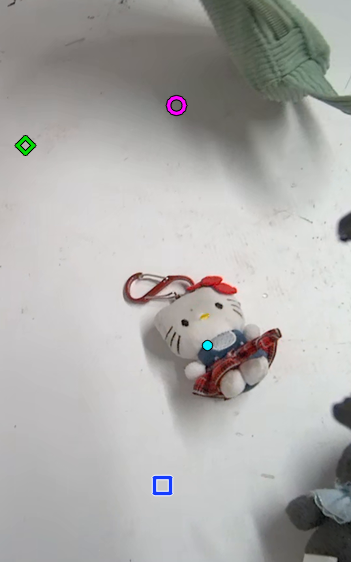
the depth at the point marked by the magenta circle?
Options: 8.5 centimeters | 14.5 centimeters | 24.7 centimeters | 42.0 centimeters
42.0 centimeters
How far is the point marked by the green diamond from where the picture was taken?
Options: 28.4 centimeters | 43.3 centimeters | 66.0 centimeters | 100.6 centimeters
43.3 centimeters
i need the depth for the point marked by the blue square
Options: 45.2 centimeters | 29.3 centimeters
29.3 centimeters
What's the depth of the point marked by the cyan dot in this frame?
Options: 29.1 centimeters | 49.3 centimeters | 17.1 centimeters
29.1 centimeters
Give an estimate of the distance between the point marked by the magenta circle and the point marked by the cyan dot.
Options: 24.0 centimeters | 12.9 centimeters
24.0 centimeters
